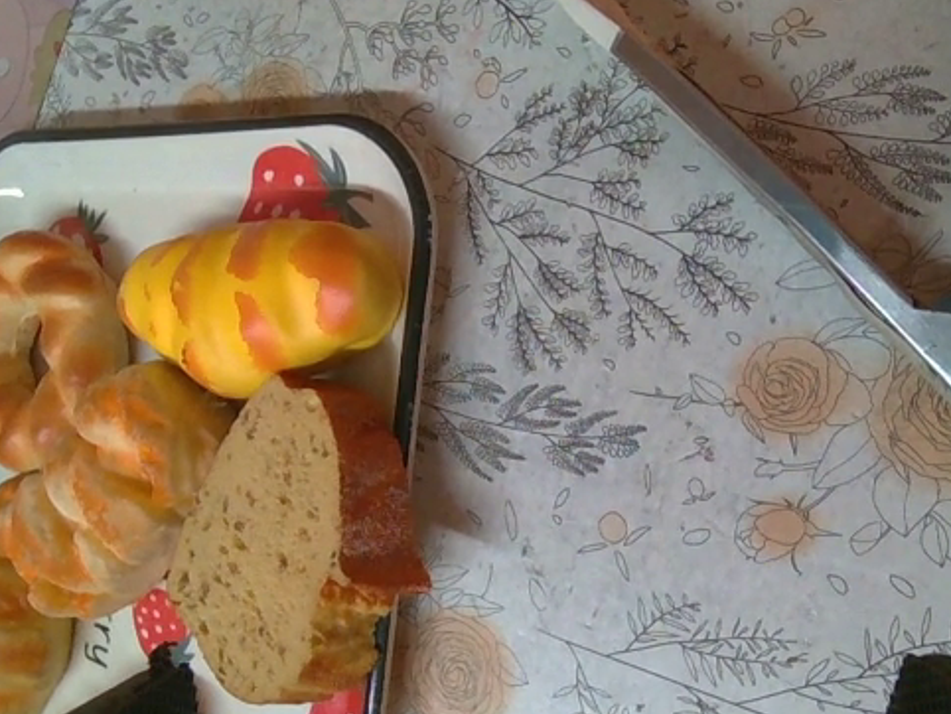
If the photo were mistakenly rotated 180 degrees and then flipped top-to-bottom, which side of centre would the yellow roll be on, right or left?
right
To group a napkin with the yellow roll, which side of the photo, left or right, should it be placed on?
left
